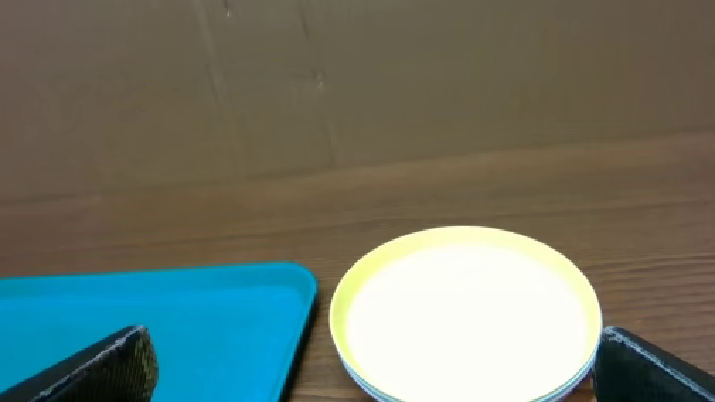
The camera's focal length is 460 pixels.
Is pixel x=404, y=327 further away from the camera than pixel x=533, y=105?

no

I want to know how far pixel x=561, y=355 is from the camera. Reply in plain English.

Estimated at 11.3 inches.

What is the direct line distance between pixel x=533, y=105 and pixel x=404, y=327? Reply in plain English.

It's about 14.2 inches.

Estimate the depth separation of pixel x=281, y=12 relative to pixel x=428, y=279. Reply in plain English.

7.6 inches.

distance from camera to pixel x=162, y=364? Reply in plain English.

Looks like 14.4 inches.

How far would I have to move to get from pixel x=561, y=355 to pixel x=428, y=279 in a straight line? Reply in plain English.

Around 4.6 inches, point to point.

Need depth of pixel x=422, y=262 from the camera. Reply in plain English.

I'd say 15.4 inches.

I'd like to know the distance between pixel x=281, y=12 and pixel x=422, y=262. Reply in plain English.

About 14.5 inches, straight-line.

